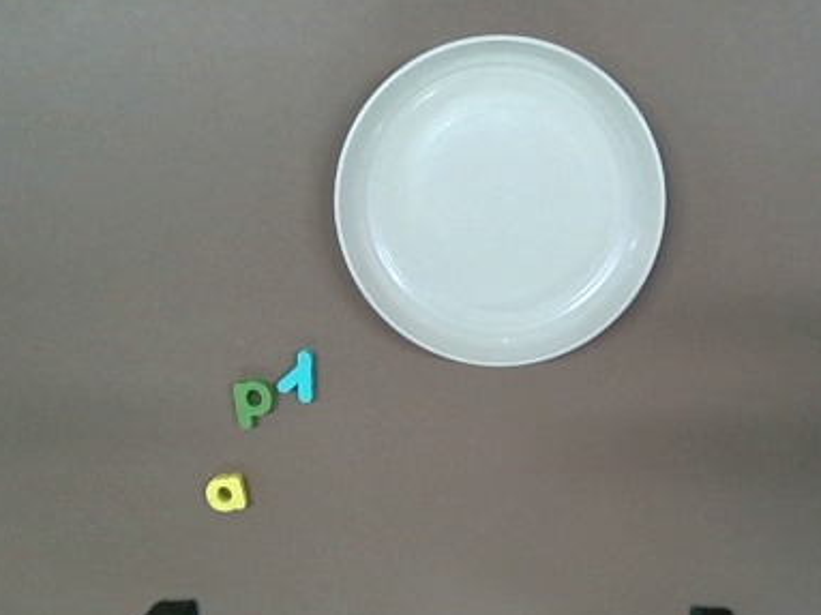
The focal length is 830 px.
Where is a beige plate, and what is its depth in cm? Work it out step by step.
Pixel: (498, 200)
Endpoints: (333, 201), (665, 201)
Apparent size = 665 − 333 = 332 px
Real size ≈ 19.9 cm
Distance = focal length × real size / apparent size = 830 × 19.9 / 332 = 49.8 cm
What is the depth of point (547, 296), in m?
0.533
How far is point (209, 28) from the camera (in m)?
0.490
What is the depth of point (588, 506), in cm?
57.6
